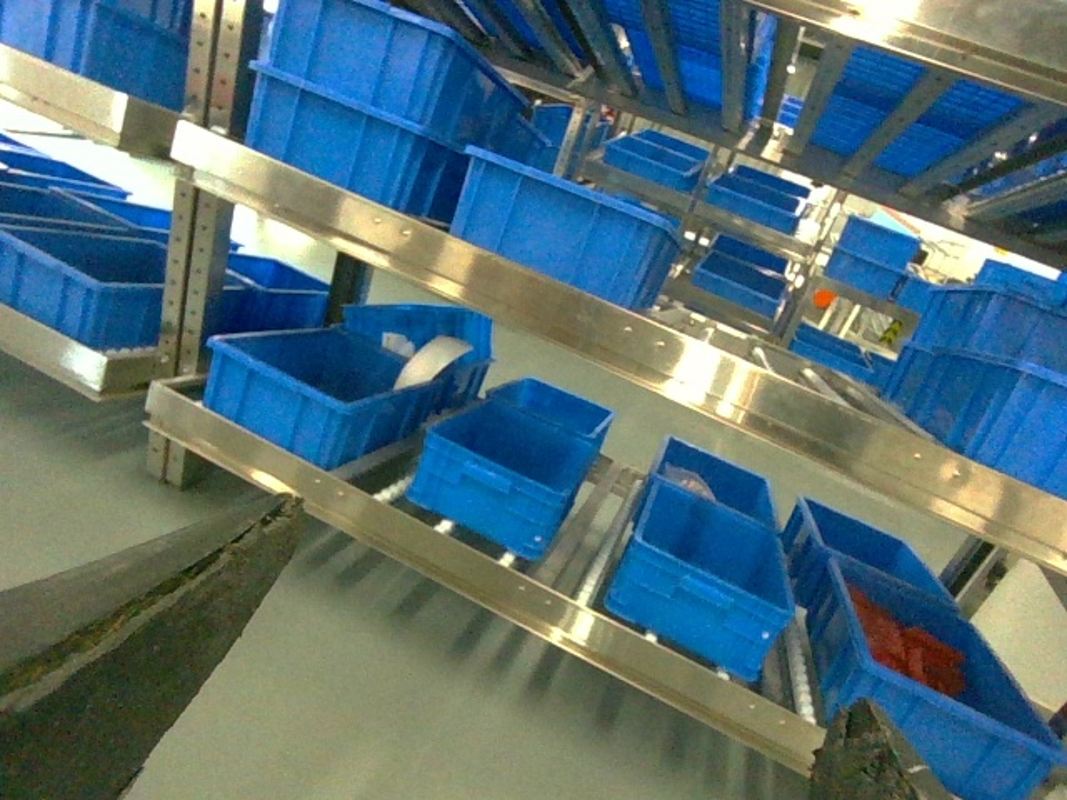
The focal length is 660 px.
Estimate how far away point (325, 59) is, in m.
1.222
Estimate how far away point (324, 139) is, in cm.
125.1
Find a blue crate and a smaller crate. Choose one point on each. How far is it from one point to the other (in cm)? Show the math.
Blue crate: at (576, 234), depth ≈ 113.5 cm
Smaller crate: at (702, 582), depth ≈ 117.0 cm
Difference across the image ≈ 64.8 cm
Depth difference = 117.0 − 113.5 = 3.5 cm
Total distance = √(difference across the image² + depth difference²) = √(64.8² + 3.5²) = 64.9 cm
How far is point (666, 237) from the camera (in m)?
1.154
